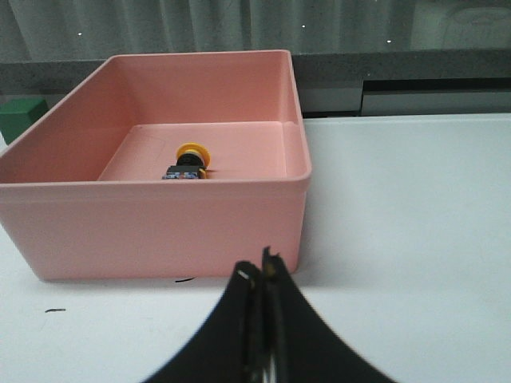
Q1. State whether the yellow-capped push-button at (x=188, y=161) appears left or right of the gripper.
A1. Left.

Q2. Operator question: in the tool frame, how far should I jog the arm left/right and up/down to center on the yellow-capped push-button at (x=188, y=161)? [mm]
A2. 76mm to the left and 57mm down.

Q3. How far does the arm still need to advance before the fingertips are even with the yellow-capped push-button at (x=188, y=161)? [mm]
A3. 308mm.

